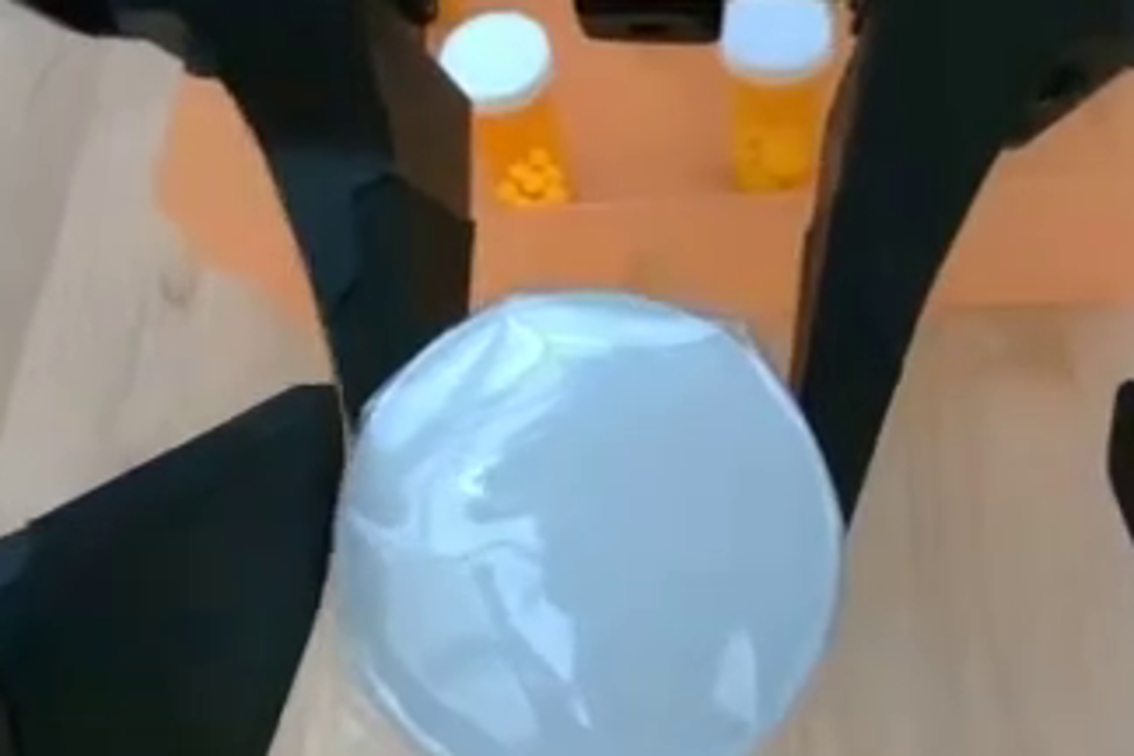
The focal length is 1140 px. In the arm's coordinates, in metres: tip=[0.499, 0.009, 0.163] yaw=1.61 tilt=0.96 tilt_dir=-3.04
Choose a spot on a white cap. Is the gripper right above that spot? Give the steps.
White cap: pixel (593, 491)
Going straight down, the gripper lands at: (737, 439)
Gap right in the picture ~ -0.013 m
Gap up in the picture ~ -0.008 m
Picture right, in the arm's axes = (cos(yaw), sin(yaw)) = (cos(1.61), sin(1.61)) = (-0.039, 0.999)
Picture up, in the arm's axes = (-sin(yaw), cos(yaw)) = (-0.999, -0.039)
Move = gap right * picture right + gap up * picture up = -0.013 * (-0.039, 0.999) + (-0.008) * (-0.999, -0.039) = (0.008, -0.013) m
New position = tip + move = (0.499, 0.009) + (0.008, -0.013) = (0.507, -0.004) m
Length of the move = sqrt(0.008**2 + (-0.013)**2) = 0.015 m
Lined up (within 0.02 m)? 0.015 < 0.02, so yes
